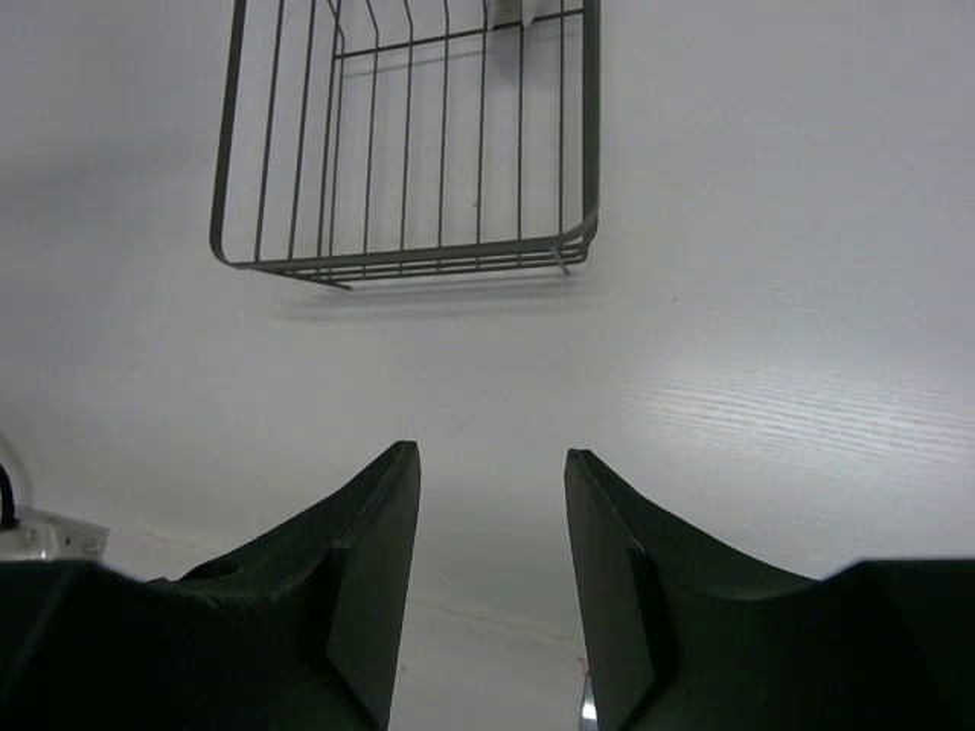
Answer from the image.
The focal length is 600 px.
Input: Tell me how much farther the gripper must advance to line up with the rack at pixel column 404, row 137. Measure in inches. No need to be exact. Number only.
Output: 15
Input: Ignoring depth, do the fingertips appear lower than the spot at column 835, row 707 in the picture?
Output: no
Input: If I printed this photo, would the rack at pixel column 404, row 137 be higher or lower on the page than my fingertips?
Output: higher
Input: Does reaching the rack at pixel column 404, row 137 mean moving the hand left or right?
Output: left
